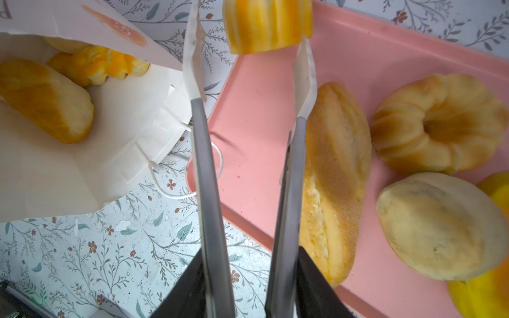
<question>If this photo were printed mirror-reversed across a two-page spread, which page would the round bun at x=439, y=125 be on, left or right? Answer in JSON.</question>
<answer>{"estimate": "left"}</answer>
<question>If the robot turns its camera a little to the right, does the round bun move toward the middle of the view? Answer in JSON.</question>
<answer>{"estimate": "yes"}</answer>
